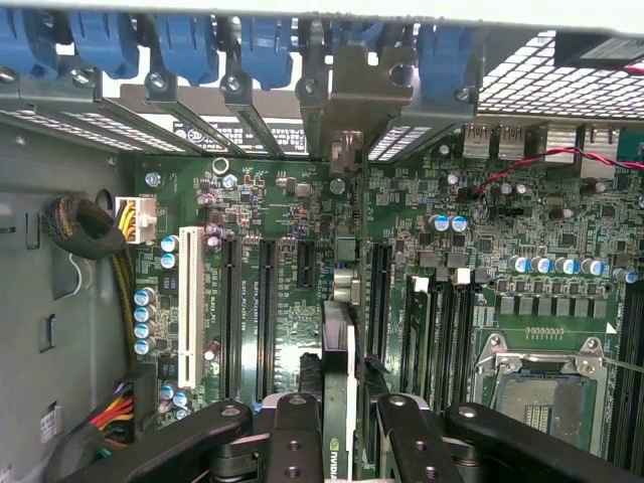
Input: Which of the spot at pixel <78, 364> or the spot at pixel <280, 326> is the shorter distance from the camera?
Options: the spot at pixel <280, 326> | the spot at pixel <78, 364>
Output: the spot at pixel <78, 364>
Input: What is the distance between the camera and the spot at pixel <420, 225>?
Options: 15.0 cm | 21.6 cm
Output: 21.6 cm
Input: Which one is closer to the lens, the spot at pixel <70, 50> or the spot at pixel <181, 252>, in this image?
Options: the spot at pixel <70, 50> | the spot at pixel <181, 252>
Output: the spot at pixel <70, 50>
Input: How far off is the spot at pixel <425, 299> from whoever took this picture?
Options: 19.5 cm | 9.0 cm
Output: 19.5 cm
Input: Estimate the camera's range to the spot at pixel <372, 338>.
Options: 81.3 cm | 21.9 cm | 34.0 cm | 52.5 cm
Output: 21.9 cm
Input: How far is the spot at pixel <420, 225> away from the spot at pixel <70, 50>?
Options: 5.0 cm | 9.2 cm | 17.0 cm | 31.4 cm
Output: 17.0 cm
